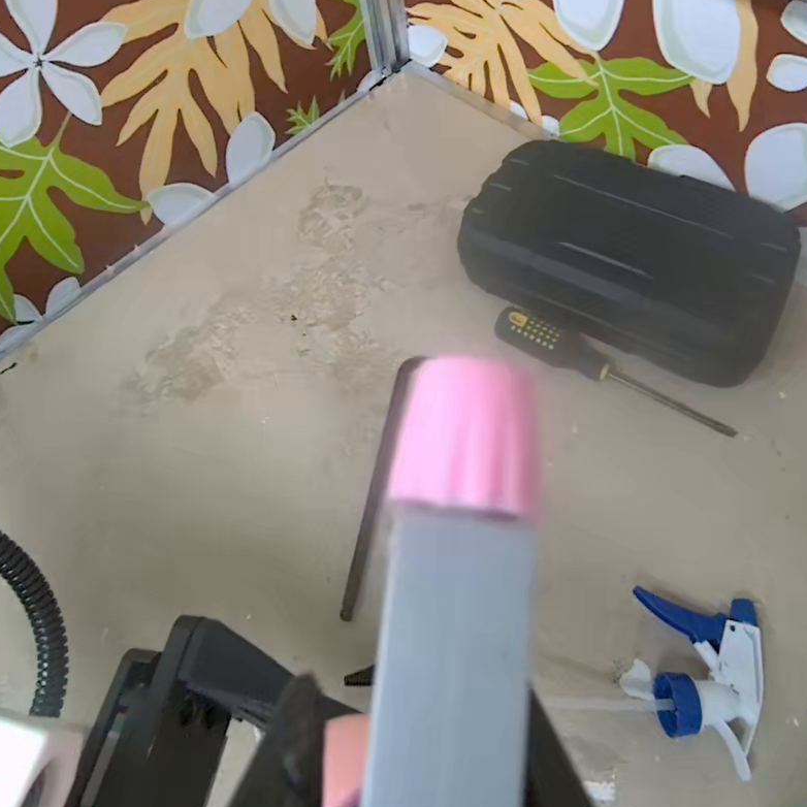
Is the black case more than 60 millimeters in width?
yep
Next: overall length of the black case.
242 millimeters
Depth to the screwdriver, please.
556 millimeters
